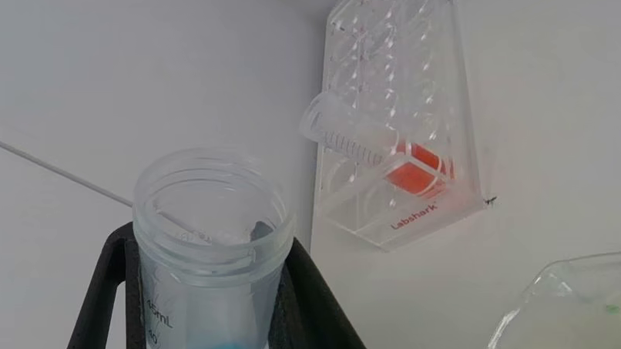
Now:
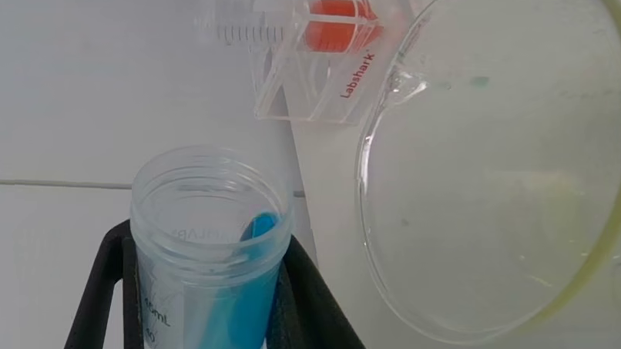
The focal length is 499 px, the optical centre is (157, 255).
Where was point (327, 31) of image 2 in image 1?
[412, 173]
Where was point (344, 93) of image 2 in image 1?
[395, 225]
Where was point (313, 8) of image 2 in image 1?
[412, 151]
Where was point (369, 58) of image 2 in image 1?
[432, 208]
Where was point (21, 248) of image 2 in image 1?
[49, 241]
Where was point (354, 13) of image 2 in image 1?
[436, 167]
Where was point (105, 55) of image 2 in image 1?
[176, 89]
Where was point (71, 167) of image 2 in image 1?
[116, 181]
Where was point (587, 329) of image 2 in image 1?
out of view
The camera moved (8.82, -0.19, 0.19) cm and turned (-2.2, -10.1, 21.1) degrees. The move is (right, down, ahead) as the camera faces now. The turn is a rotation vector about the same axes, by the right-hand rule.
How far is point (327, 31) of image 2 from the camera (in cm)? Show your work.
Same point in image 1: (412, 173)
Lens distortion: small
Corrected for the turn = (412, 173) rotated by (2.2, 10.1, -21.1) degrees = (478, 29)
Parallax in x = 478 - 327 = 151 px
Pixels from centre = 478 - 157 = 321 px
Depth = (focal length * move right - pixels from centre * move ahead) / parallax = (499 * 8.82 - 321 * 0.19) / 151 = (4401.18 - 60.99) / 151 = 4340.19 / 151 = 28.7 cm
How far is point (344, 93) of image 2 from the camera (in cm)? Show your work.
Same point in image 1: (395, 225)
Lens distortion: small
Corrected for the turn = (395, 225) rotated by (2.2, 10.1, -21.1) degrees = (479, 91)
Parallax in x = 479 - 344 = 135 px
Pixels from centre = 479 - 157 = 322 px
Depth = (focal length * move right - pixels from centre * move ahead) / parallax = (499 * 8.82 - 322 * 0.19) / 135 = (4401.18 - 61.18) / 135 = 4340 / 135 = 32.1 cm
